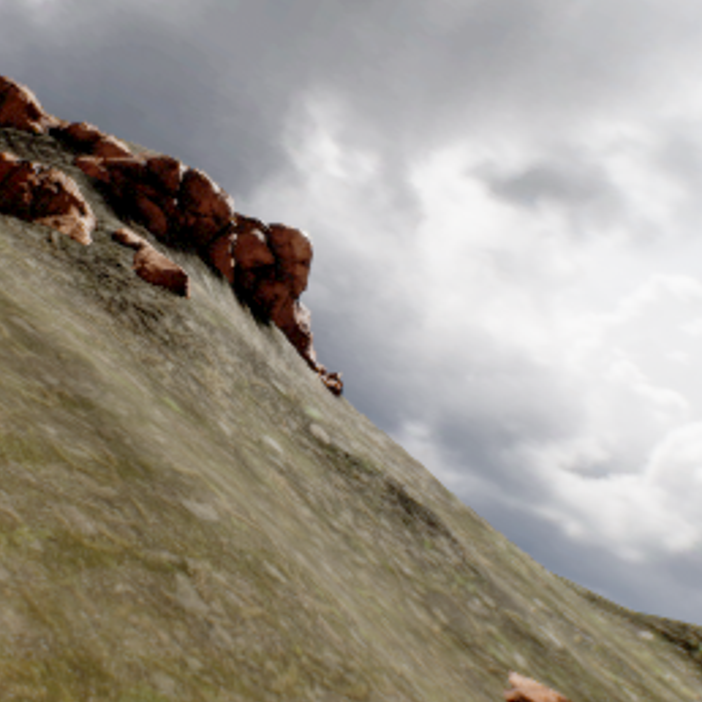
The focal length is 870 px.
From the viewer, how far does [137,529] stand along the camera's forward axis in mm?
17937

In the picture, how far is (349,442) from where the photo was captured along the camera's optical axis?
43247 millimetres

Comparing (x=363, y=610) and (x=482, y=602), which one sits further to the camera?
(x=482, y=602)

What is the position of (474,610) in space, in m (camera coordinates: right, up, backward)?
(4.49, -9.88, -35.67)

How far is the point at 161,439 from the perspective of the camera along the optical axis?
939 inches

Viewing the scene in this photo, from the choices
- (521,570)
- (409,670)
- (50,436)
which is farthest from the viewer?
(521,570)

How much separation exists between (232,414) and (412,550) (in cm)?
920

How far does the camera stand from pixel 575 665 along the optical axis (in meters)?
38.1

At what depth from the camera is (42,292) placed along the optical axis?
31.6m

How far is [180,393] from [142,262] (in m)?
11.1

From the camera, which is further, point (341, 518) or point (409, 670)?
point (341, 518)

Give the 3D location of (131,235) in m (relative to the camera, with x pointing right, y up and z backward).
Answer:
(-11.27, 5.94, -42.82)

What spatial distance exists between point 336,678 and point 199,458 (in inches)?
380

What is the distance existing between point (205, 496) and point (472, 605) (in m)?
17.5

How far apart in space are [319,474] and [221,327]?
9853 millimetres

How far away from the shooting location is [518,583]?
46904 millimetres

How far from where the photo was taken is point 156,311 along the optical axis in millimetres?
38201

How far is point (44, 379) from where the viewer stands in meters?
22.6

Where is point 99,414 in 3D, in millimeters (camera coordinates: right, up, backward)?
(-6752, -1649, -22615)

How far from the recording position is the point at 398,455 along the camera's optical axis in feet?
188

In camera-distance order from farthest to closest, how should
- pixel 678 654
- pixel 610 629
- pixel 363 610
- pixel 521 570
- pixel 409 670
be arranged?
pixel 678 654 > pixel 610 629 > pixel 521 570 > pixel 363 610 > pixel 409 670

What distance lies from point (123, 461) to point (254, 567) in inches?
157

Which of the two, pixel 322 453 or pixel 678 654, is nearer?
pixel 322 453
